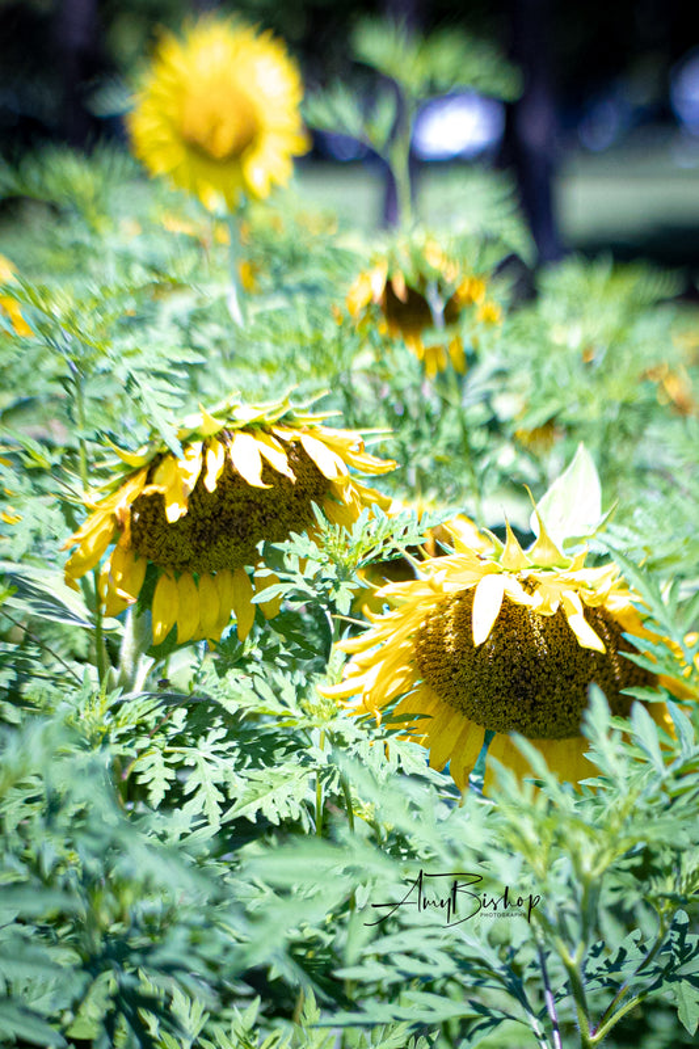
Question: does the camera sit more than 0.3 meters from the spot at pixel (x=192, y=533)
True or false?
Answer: true

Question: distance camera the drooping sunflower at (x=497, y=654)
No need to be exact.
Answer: 66 centimeters

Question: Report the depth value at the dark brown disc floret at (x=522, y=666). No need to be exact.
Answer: 65 centimeters

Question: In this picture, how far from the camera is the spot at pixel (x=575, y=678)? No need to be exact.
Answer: 65 centimeters

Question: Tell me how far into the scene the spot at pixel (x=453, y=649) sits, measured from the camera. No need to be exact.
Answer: 66 centimeters

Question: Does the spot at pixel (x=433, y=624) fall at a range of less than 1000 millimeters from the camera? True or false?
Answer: true

